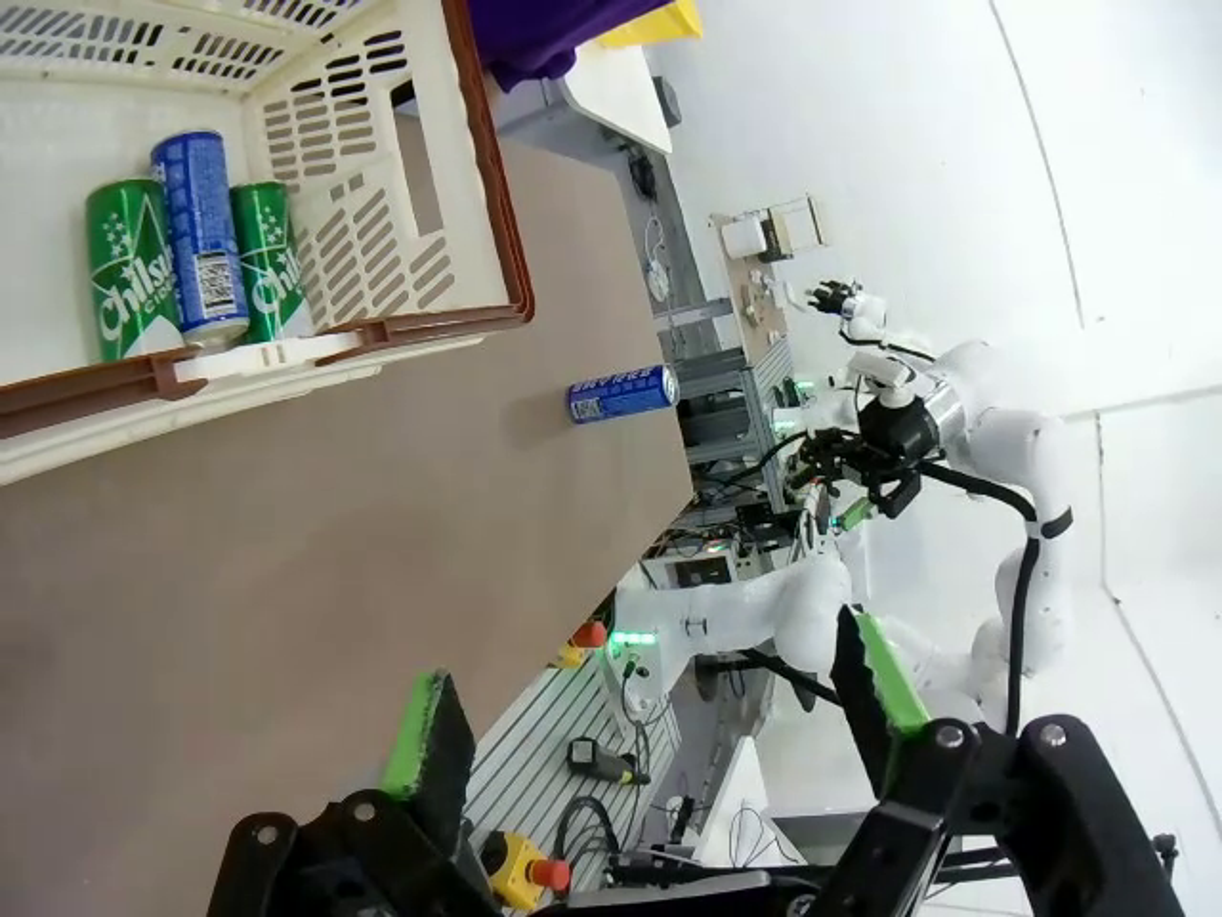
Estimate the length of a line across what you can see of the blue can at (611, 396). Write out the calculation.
Physical span ≈ 13.4 cm
Edge pixels: (570, 405), (676, 383)
Span in the image = √((676 - 570)² + (405 - 383)²) = 108 px
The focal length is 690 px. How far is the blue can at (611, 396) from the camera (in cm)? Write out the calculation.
Distance from the camera = focal length · physical span / span in the image = 690 · 13.4 / 108 = 85.6 cm
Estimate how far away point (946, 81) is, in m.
3.36
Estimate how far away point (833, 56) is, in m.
3.58
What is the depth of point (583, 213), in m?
0.99
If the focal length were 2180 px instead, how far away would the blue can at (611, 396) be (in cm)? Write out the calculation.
Distance from the camera = focal length · physical span / span in the image = 2180 · 13.4 / 108 = 270.5 cm
